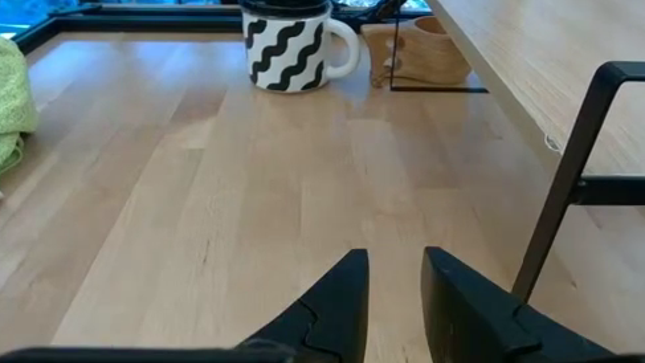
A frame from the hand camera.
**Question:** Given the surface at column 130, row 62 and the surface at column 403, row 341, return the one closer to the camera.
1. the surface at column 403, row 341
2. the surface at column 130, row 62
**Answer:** 1

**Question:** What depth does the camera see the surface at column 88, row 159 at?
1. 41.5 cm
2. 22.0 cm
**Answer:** 1

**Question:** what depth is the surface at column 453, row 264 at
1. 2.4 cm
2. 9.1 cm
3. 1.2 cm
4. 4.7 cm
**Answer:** 2

